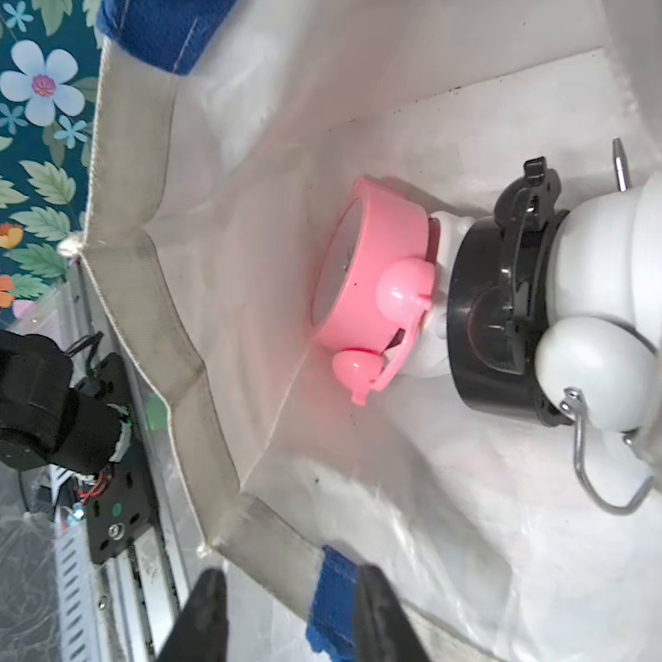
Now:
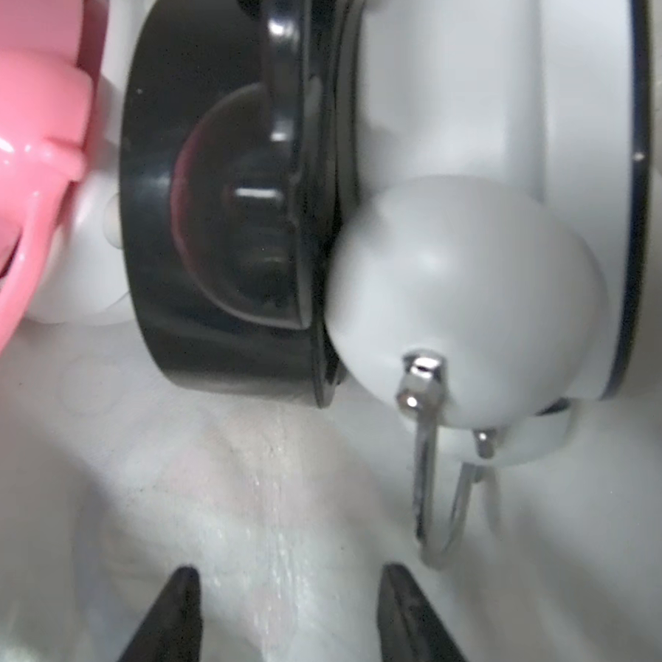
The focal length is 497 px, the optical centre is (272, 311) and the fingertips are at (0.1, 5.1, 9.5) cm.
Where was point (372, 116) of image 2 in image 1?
[561, 284]
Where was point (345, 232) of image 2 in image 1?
[542, 336]
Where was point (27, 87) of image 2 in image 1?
[411, 274]
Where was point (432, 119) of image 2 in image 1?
[586, 287]
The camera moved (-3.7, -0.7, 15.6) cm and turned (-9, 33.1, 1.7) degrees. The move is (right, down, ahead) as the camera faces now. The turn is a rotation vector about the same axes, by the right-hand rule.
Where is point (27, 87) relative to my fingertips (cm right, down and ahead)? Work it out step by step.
Same point in image 1: (411, 274)
Lens distortion: small, but non-square pixels can throw off triangulation
Estimated depth ≈ 9.6 cm
Right of the camera ≈ -4.8 cm
Down from the camera ≈ -4.1 cm
Offset = (right, down, depth) − fingertips = (-4.8, -4.1, 9.6) − (0.1, 5.1, 9.5) = (-4.9, -9.2, 0.1) cm
Is that point where the fingertips would close? no
